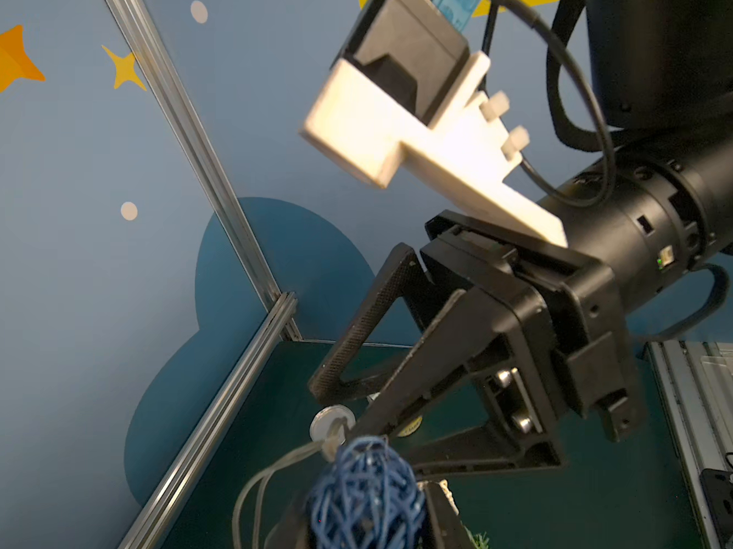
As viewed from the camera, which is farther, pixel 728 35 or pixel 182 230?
pixel 182 230

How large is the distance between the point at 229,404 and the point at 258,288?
219 millimetres

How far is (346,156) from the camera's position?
11.2 cm

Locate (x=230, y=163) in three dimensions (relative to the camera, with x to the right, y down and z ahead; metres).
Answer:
(-0.232, -0.175, 0.630)

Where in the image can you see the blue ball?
(363, 513)

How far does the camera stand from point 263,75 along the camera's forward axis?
0.526 meters

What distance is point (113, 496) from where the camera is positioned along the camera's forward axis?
504 mm

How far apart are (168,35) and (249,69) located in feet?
0.401

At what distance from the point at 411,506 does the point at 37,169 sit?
0.531 m

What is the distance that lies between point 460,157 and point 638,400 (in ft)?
0.334

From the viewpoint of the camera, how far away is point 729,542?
1.324ft

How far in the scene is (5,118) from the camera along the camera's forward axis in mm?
393

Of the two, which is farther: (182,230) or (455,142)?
(182,230)

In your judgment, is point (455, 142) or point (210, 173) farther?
point (210, 173)

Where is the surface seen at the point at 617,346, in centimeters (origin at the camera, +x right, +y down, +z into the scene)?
(8.3, 2.2, 12.2)

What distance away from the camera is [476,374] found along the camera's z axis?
13.3cm

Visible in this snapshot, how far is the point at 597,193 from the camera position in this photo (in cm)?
15.7

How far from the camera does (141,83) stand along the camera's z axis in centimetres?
53.0
